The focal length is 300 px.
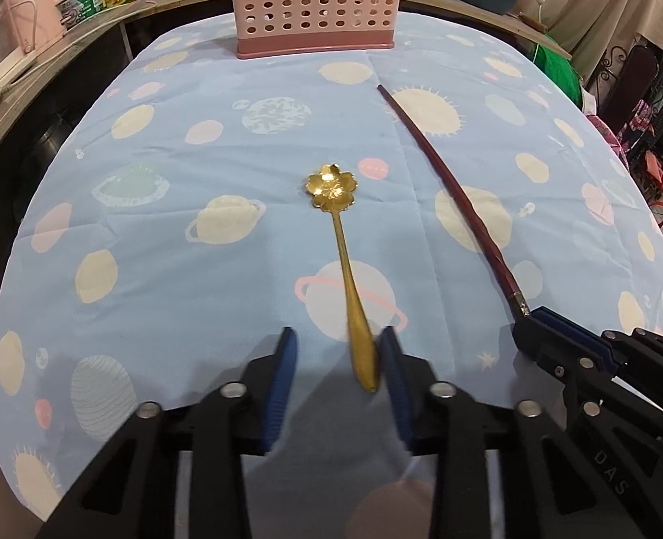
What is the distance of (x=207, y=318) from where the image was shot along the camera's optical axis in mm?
131

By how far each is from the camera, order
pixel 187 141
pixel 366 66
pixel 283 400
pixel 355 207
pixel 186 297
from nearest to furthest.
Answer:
pixel 283 400, pixel 186 297, pixel 355 207, pixel 187 141, pixel 366 66

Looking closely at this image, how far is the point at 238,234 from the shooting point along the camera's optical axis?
0.498 ft

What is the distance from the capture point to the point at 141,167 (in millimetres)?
173

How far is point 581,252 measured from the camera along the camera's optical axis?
0.158 m

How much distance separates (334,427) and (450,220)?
128 millimetres

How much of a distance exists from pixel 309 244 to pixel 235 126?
0.118 m

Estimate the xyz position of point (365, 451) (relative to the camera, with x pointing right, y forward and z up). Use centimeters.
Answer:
(1.4, 10.9, -7.8)

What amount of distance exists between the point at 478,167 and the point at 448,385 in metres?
0.168

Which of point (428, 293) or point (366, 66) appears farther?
point (366, 66)

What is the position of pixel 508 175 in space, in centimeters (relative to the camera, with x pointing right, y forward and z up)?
(13.3, 18.5, 7.0)

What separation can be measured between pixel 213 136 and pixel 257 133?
0.108 ft

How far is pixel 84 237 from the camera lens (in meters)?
0.145

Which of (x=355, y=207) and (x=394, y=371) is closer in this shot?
(x=394, y=371)

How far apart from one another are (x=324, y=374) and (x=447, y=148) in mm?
174

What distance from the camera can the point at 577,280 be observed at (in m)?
0.148

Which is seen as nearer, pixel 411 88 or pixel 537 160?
pixel 537 160

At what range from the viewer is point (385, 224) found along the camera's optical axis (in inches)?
6.27

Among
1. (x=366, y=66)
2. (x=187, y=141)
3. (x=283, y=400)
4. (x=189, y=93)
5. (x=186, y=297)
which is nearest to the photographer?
(x=283, y=400)

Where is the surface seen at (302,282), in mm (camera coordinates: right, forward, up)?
(-14, 142, -6)

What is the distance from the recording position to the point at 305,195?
16.5 centimetres

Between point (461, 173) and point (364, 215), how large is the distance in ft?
0.269

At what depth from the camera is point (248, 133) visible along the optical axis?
18.8 cm
